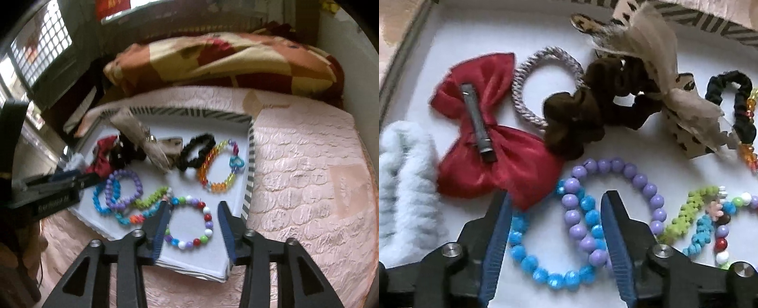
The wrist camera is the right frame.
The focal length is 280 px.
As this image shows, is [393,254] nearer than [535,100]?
Yes

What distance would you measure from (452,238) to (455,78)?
102 millimetres

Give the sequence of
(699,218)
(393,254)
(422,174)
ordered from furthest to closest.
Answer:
1. (699,218)
2. (422,174)
3. (393,254)

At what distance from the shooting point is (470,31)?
19.5 cm

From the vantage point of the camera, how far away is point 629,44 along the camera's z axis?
0.115 m

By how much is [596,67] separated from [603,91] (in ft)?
0.050

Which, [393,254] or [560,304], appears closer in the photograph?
[393,254]

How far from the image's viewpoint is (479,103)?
0.536ft

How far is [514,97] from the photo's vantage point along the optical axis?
0.177 meters

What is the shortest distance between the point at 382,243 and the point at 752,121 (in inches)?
10.16

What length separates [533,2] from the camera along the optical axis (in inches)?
7.62

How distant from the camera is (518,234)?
0.504 feet

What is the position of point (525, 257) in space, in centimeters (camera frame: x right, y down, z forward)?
(-2.3, 5.9, 15.0)

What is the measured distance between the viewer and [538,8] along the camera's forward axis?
7.78 inches

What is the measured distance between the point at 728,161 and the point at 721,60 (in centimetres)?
9.0

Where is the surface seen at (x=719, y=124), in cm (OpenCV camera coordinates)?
(9.6, -1.8, 16.0)

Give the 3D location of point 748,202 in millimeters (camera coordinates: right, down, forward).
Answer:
(131, 37, 172)

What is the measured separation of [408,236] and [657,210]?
0.137 m

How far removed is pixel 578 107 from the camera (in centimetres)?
15.1

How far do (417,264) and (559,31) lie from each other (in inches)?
7.24

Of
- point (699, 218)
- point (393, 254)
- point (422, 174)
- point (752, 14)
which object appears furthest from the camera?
point (752, 14)

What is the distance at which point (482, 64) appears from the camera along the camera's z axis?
173 millimetres
